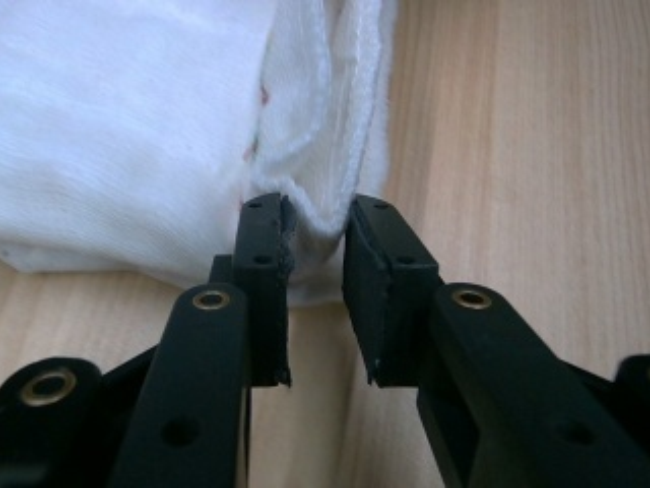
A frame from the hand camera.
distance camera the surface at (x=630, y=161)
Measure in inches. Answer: 5.6 inches
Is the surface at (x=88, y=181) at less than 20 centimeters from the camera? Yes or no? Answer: yes
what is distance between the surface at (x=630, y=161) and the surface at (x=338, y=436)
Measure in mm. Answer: 120 millimeters
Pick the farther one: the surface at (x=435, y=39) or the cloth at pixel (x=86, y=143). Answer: the surface at (x=435, y=39)
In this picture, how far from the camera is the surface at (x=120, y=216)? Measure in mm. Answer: 107 millimeters
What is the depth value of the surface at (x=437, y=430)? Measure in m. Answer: 0.073 meters
